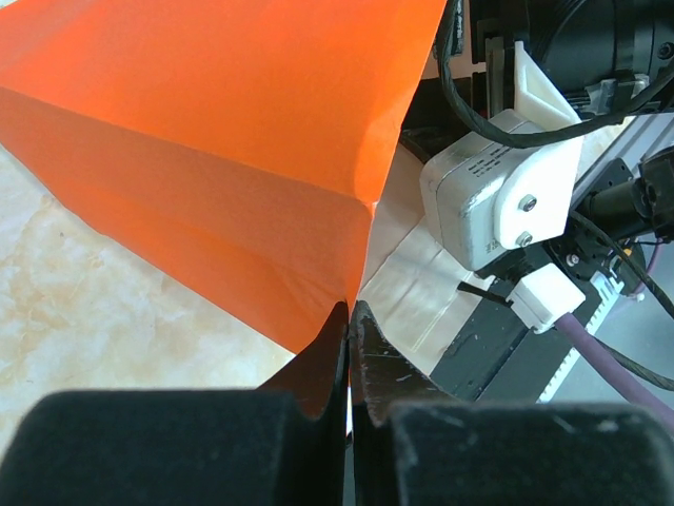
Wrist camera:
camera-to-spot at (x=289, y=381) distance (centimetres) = 8.4
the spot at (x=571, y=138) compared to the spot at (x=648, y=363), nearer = spot at (x=571, y=138)
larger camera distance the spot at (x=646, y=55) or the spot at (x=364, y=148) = spot at (x=646, y=55)
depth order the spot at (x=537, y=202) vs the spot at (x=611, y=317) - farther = spot at (x=611, y=317)
